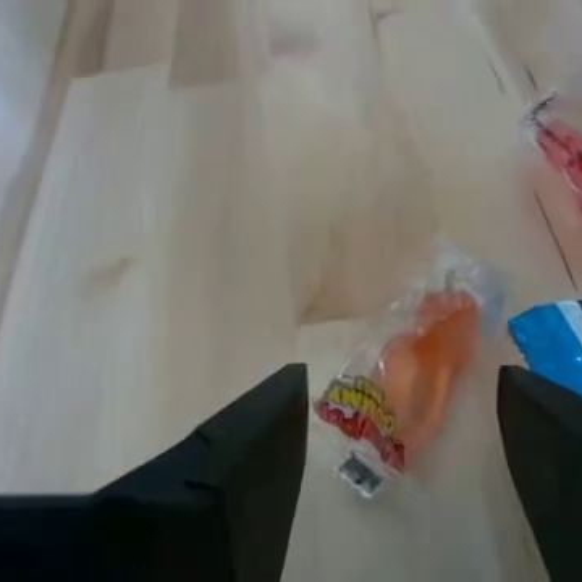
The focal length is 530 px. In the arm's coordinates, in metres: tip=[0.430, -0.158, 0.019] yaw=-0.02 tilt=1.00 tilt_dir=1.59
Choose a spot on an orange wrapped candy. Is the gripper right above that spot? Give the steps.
Orange wrapped candy: pixel (400, 375)
Spot straight below the gripper: (404, 407)
Gap right in the picture ≈ -0.001 m
Gap up in the picture ≈ 0.006 m
Picture right, in the arm's axes = (cos(yaw), sin(yaw)) = (cos(-0.02), sin(-0.02)) = (1.000, -0.020)
Picture up, in the arm's axes = (-sin(yaw), cos(yaw)) = (0.020, 1.000)
Move = gap right * picture right + gap up * picture up = -0.001 * (1.000, -0.020) + 0.006 * (0.020, 1.000) = (-0.001, 0.006) m
New position = tip + move = (0.430, -0.158) + (-0.001, 0.006) = (0.429, -0.152) m
Distance to move = sqrt((-0.001)^2 + 0.006^2) = 0.006 m
Lined up (within 0.02 m)? 0.006 < 0.02, so yes
